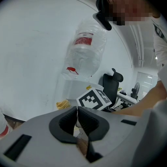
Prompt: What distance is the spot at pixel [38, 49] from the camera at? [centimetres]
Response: I'd say 24.7 cm.

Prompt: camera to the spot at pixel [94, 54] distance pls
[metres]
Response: It's about 0.262 m away.

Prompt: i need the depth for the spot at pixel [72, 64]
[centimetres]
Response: That's 26.5 cm.

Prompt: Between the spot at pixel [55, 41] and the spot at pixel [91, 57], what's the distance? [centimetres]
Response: roughly 35.1 cm

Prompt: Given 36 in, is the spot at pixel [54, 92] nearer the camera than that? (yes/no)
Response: yes

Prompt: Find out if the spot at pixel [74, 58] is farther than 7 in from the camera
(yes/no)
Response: yes

